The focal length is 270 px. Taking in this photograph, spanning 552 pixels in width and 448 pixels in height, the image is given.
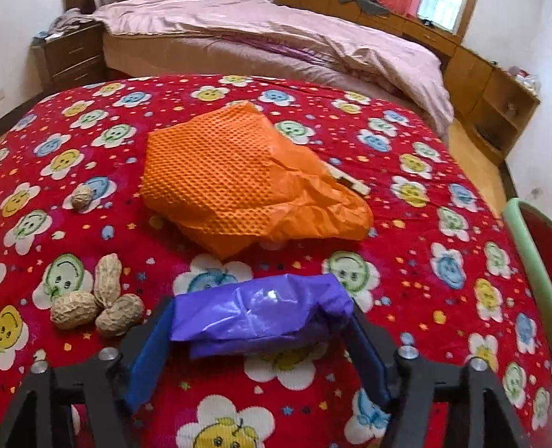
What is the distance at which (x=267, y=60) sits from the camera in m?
0.793

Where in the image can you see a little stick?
(352, 182)

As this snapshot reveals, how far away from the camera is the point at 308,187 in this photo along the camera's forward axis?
0.465 feet

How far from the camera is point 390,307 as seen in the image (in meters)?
0.133

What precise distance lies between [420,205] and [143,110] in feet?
0.884

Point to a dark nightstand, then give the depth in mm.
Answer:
[68, 56], 958 mm

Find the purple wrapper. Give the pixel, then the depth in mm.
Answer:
(259,316), 99 mm

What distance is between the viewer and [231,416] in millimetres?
87

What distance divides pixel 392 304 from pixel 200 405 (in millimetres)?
112

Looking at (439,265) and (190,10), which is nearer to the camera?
(439,265)

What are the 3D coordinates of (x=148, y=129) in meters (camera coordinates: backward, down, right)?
(-0.202, -0.084, -0.110)

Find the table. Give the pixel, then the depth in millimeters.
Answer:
[414,247], 164 millimeters

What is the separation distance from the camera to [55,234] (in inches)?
4.74

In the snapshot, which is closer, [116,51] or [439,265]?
[439,265]

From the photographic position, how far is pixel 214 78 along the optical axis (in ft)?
0.926

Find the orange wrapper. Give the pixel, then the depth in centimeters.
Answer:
[238, 178], 13.1 centimeters

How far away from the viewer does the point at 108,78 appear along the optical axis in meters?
1.296

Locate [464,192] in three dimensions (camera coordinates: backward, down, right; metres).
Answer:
(-0.222, -0.034, 0.195)

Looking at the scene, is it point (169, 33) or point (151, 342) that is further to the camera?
point (169, 33)

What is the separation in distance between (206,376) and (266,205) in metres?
0.086

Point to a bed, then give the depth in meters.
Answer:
[286,41], 0.775 meters

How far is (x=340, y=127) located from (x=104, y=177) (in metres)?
0.220

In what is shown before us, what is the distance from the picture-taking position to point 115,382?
5.9 centimetres
